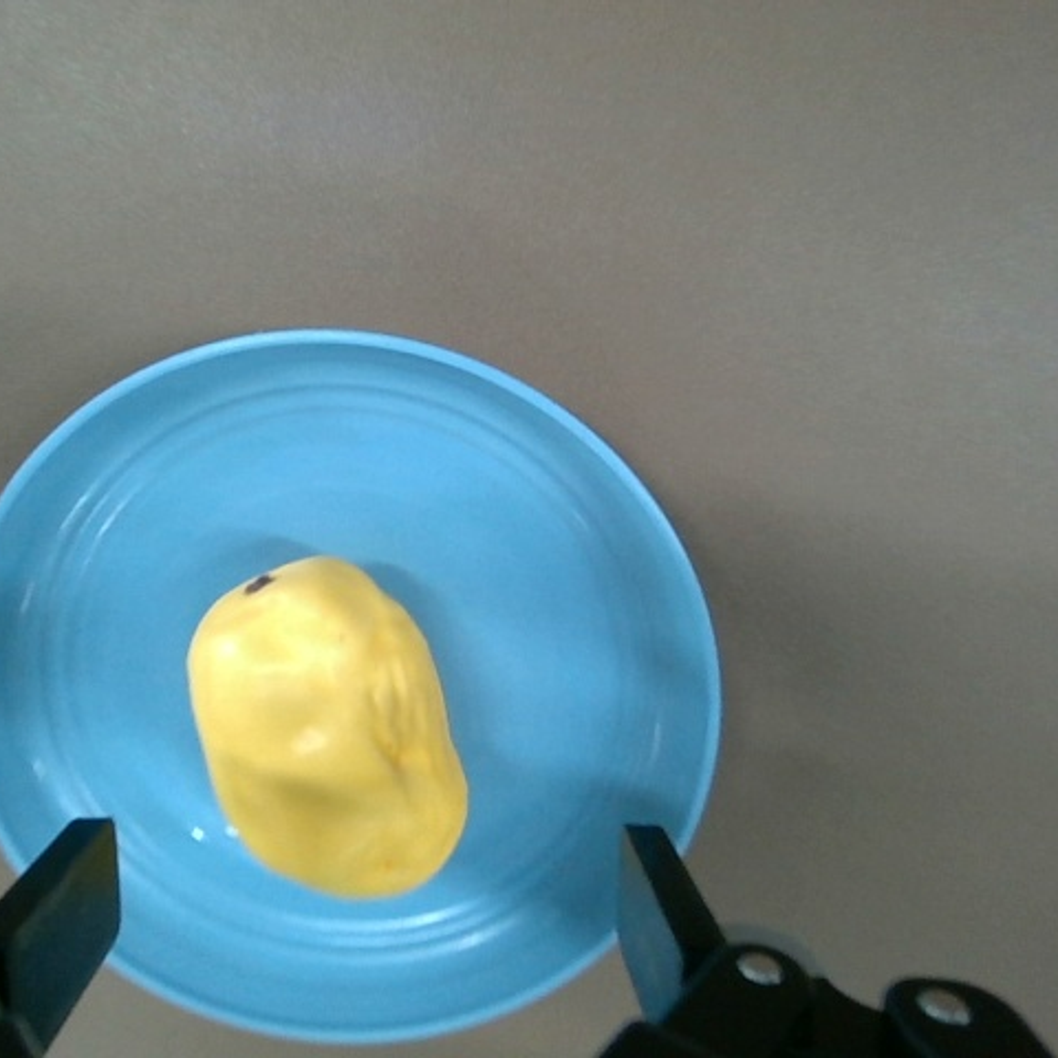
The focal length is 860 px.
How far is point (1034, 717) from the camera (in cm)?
23.8
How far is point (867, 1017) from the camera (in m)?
0.102
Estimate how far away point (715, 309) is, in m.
0.218
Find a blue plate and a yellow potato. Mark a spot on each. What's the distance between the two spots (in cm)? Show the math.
Blue plate: at (254, 452), depth ≈ 22.1 cm
Yellow potato: at (311, 673), depth ≈ 18.9 cm
Offset in the image plane ≈ 5.5 cm
Depth offset = 22.1 − 18.9 = 3.2 cm
Straight-line distance = √(offset in the image plane² + depth offset²) = √(5.5² + 3.2²) = 6.4 cm
